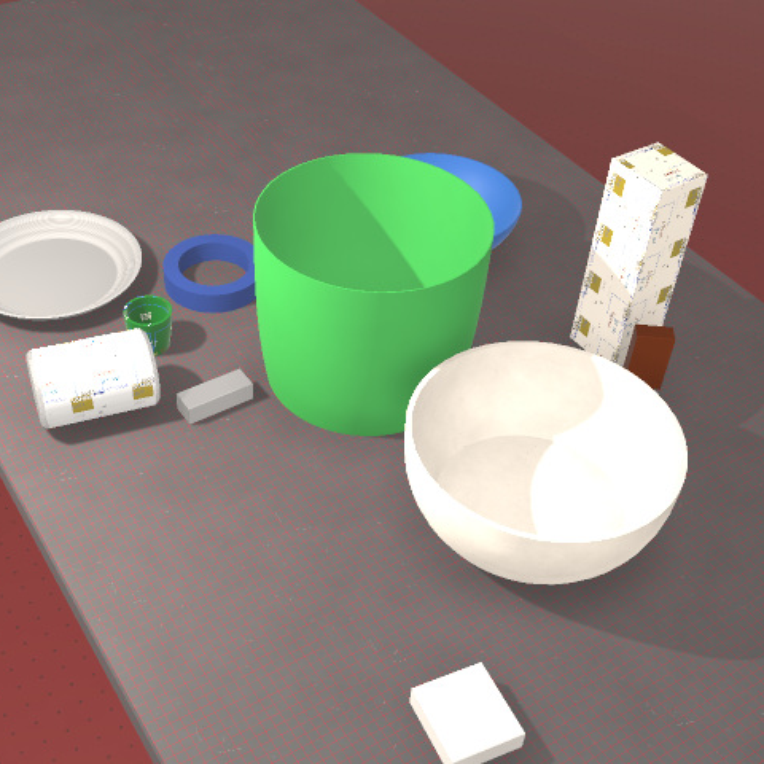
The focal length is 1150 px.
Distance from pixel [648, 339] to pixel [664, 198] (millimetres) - 148 mm
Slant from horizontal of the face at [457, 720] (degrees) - 0°
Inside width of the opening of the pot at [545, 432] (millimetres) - 226 mm
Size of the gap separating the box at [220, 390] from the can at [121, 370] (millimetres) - 16 mm
